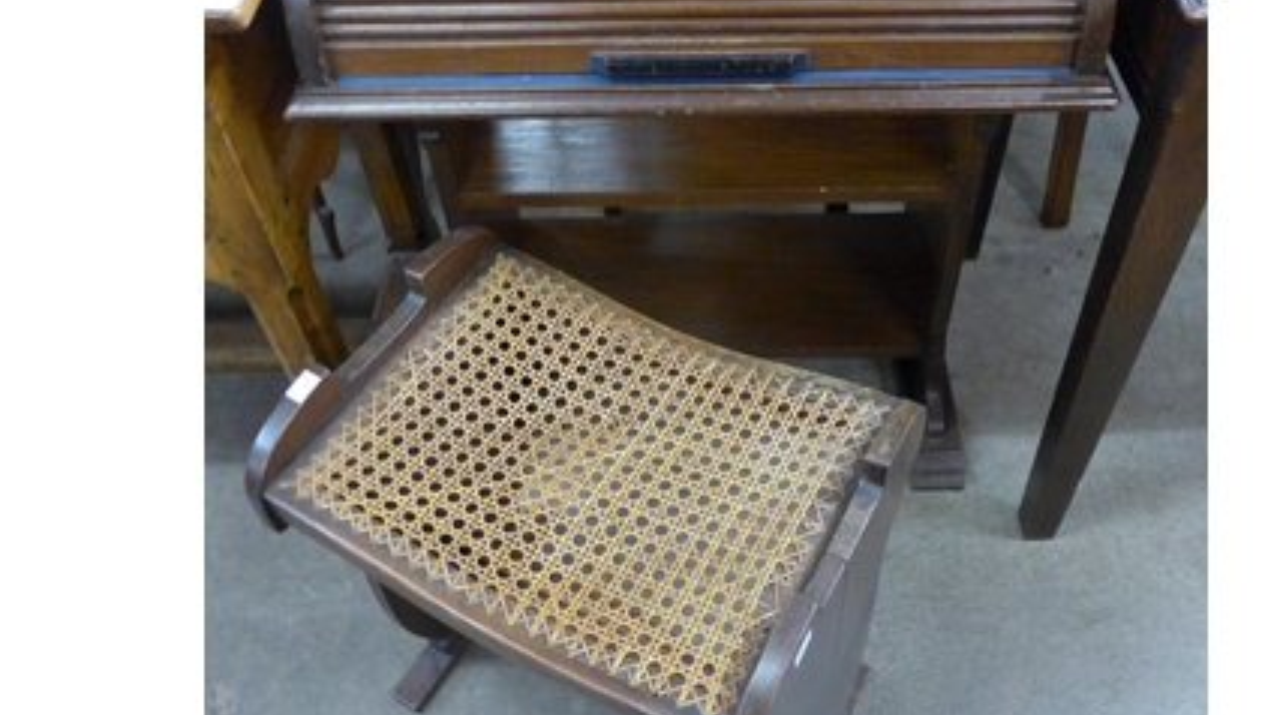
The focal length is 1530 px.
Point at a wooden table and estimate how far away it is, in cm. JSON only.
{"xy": [1152, 76], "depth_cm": 131.7}
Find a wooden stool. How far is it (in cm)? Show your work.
Pixel: (608, 512)
Opposite edges: (313, 368), (860, 650)
Apparent size = √((860 - 313)² + (650 - 368)²) = 615 px
True size ≈ 52.6 cm
Depth = focal length × true size / apparent size = 1530 × 52.6 / 615 = 130.9 cm
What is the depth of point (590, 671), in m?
1.183
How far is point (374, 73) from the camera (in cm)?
134.0
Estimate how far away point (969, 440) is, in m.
1.892
